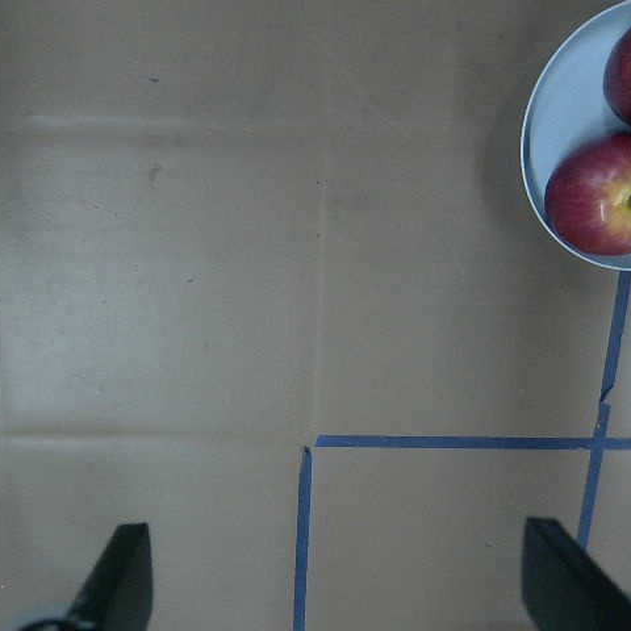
1. Is the dark apple near (614, 203) to the gripper's left or to its right?
1. right
2. left
1
2. distance from fingertips to the plate near (567, 115)?
1. 18cm
2. 38cm
3. 9cm
2
3. What is the remaining forward travel for the fingers to reach the dark apple near (614, 203)?
1. 46cm
2. 23cm
2
